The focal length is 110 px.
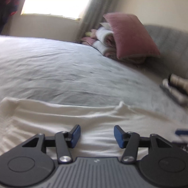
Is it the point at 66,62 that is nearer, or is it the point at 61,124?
the point at 61,124

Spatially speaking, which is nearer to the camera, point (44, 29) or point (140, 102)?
point (140, 102)

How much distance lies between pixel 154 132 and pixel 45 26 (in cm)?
247.5

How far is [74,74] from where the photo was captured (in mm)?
362

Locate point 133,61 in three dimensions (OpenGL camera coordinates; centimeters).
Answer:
(40.4, 34.1, -102.3)

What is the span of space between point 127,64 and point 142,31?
36.7cm

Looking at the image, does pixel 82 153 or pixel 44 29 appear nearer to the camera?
pixel 82 153

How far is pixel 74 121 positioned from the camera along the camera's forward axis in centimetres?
16.6

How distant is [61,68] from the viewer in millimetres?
376

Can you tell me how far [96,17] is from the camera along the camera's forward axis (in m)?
1.94

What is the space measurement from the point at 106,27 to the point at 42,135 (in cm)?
135.6

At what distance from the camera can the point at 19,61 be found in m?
0.33

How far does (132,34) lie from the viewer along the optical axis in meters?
0.79

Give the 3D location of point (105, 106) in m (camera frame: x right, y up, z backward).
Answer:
(0.026, -0.028, -0.246)

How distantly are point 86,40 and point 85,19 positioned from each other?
53.6 cm

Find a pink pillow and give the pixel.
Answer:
[131,36]

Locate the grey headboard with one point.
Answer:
[184, 50]

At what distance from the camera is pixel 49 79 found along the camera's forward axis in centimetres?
27.8

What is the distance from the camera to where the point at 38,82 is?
0.25m
